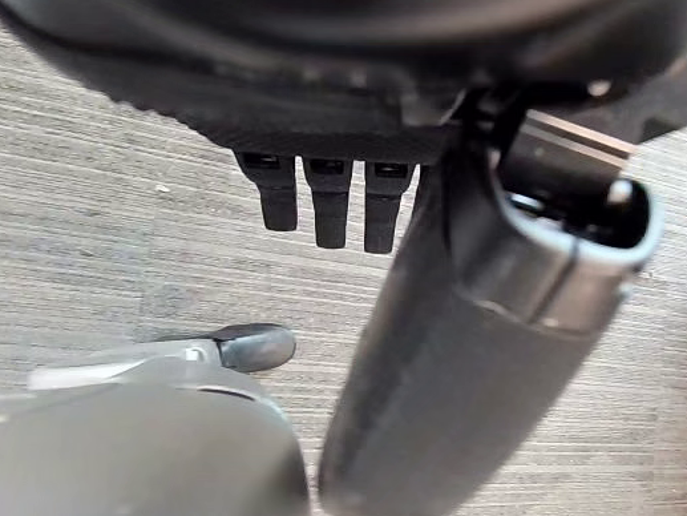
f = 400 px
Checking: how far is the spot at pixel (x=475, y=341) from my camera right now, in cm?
6 cm from the camera.
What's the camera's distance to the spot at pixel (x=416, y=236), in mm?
I'd say 64 mm.
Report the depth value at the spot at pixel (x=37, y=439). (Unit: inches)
Its depth is about 5 in.
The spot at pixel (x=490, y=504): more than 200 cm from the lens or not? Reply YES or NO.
NO
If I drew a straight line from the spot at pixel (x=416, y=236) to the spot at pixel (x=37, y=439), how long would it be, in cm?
approx 14 cm
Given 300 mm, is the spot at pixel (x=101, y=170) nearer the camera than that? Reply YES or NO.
NO
